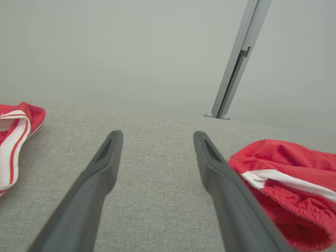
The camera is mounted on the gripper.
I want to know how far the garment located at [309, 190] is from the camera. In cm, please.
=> I'd estimate 18.6 cm.
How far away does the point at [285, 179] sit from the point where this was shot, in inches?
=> The point at [285, 179] sits about 7.6 in away.
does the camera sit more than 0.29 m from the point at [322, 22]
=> Yes
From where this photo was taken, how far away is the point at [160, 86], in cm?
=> Roughly 68.9 cm.
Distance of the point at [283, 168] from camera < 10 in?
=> Yes
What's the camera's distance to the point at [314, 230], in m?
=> The point at [314, 230] sits about 0.172 m away.
